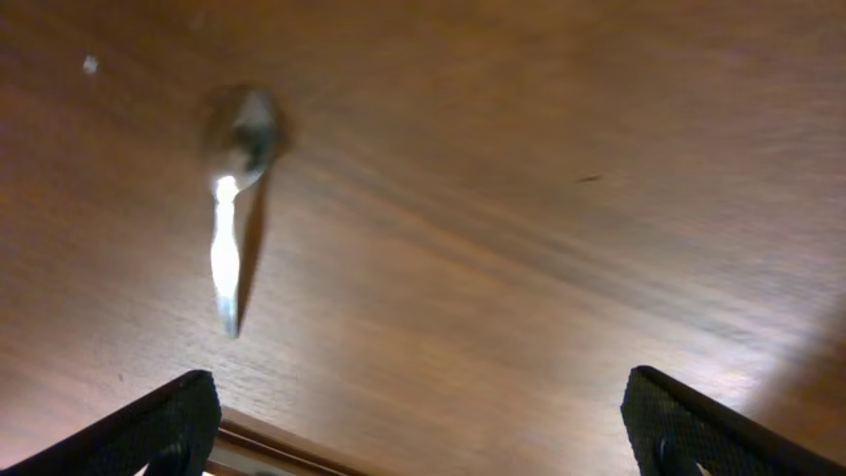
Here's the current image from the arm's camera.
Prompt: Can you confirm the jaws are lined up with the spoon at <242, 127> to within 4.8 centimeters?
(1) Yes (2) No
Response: (2) No

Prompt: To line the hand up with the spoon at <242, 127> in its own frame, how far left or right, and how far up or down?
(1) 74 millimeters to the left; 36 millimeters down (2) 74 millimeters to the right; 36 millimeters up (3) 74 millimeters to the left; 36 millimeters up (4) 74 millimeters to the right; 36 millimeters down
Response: (3) 74 millimeters to the left; 36 millimeters up

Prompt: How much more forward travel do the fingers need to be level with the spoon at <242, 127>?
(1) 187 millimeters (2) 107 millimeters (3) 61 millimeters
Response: (2) 107 millimeters

